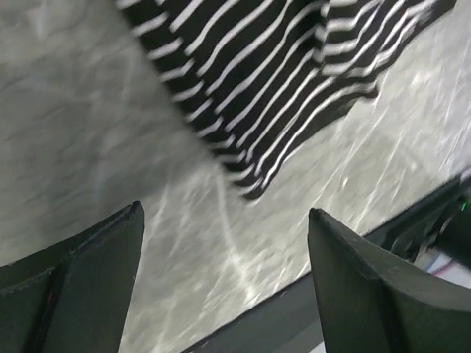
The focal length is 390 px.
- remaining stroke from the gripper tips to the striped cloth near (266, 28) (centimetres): 5.8
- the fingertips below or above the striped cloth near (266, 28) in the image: below
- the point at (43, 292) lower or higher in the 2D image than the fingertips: lower
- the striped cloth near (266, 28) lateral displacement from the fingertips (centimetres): 1.6 to the right
